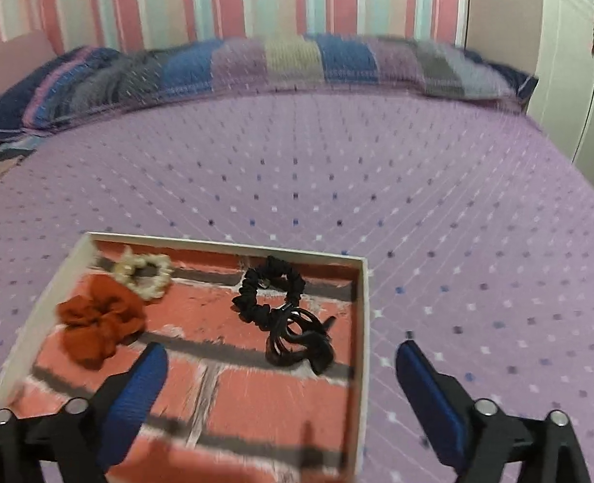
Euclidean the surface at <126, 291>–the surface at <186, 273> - 8.0 centimetres
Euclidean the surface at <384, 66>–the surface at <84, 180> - 86.0 centimetres
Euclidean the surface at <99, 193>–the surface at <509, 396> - 63.4 centimetres
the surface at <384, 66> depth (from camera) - 78.1 centimetres
